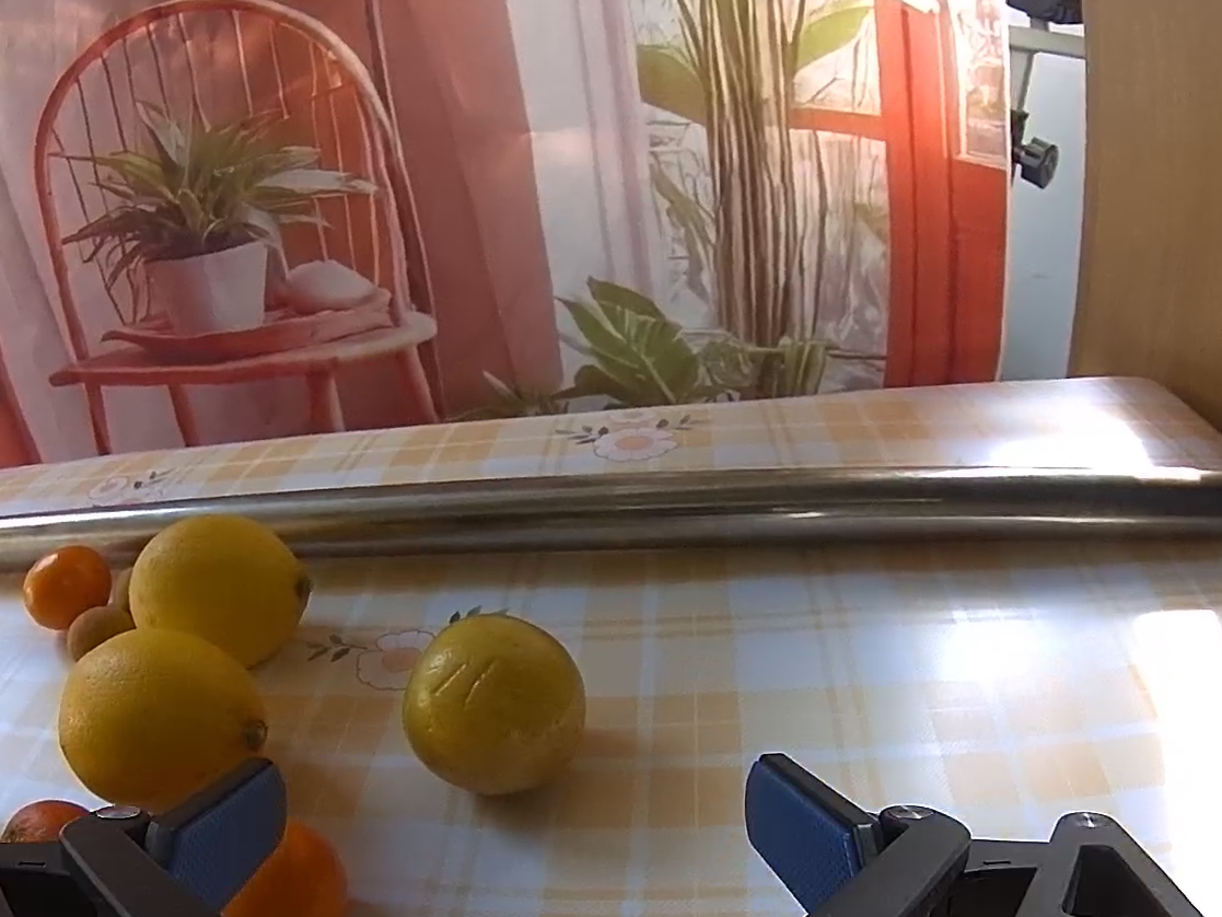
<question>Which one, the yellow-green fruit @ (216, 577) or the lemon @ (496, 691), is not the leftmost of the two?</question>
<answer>The lemon</answer>
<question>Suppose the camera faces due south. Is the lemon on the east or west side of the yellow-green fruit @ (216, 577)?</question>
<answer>West</answer>
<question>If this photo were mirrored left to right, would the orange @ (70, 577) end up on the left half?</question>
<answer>No</answer>
